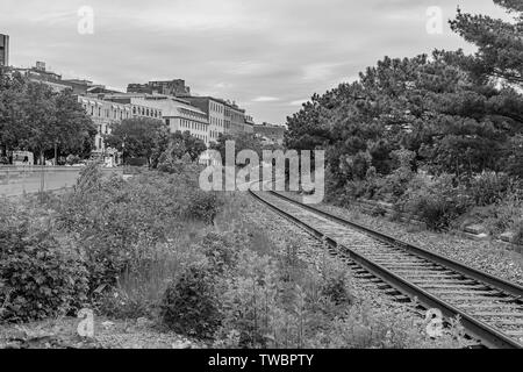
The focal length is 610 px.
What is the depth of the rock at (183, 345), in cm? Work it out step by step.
Endpoints: (172, 344), (192, 344)
Actual size ≈ 20.5 cm
Size in the image = 192 - 172 = 20 px
Depth = focal length × actual size / size in the image = 610 × 20.5 / 20 = 625.2 cm
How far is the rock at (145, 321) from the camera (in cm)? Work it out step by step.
Endpoints: (136, 320), (151, 323)
Actual size ≈ 18.2 cm
Size in the image = √((151 - 136)² + (323 - 320)²) = 15 px
Depth = focal length × actual size / size in the image = 610 × 18.2 / 15 = 740.1 cm
